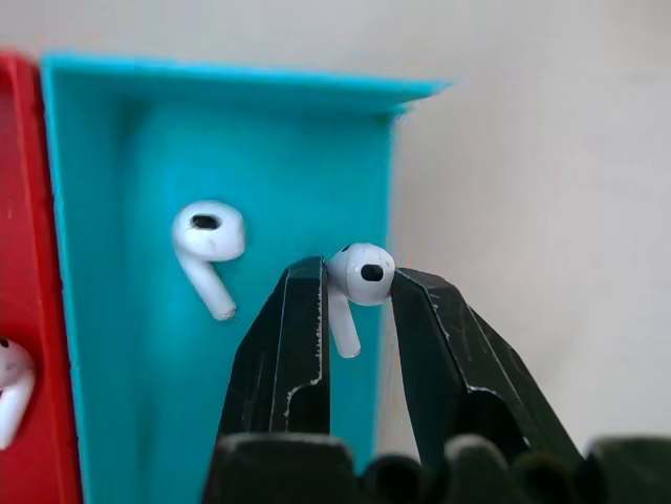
Question: What is the true 3D distance from the blue tray at (x=114, y=158) to pixel (x=184, y=138) in cm?
Answer: 1.7

Question: Say how far pixel (x=149, y=441) is from pixel (x=241, y=127). Use cm.
Answer: 9.1

Question: How far is pixel (x=289, y=362) from pixel (x=307, y=270) in cm?
Answer: 3.3

Question: What's the depth to the blue tray at (x=114, y=158) in cm?
Answer: 9.9

